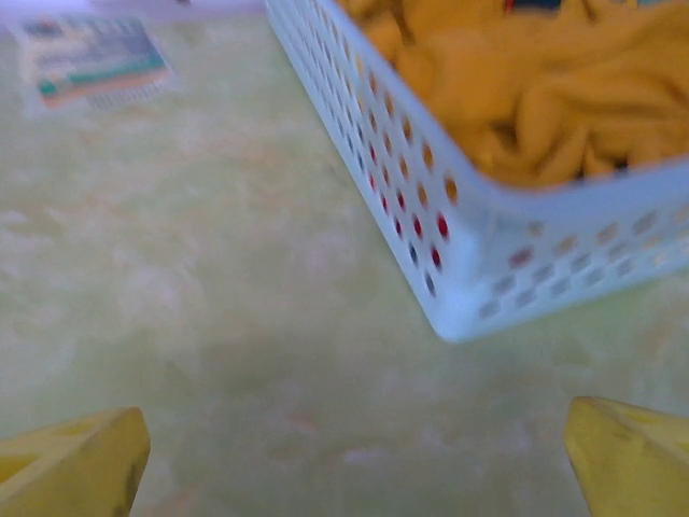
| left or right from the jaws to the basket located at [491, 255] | right |
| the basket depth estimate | 118 mm |
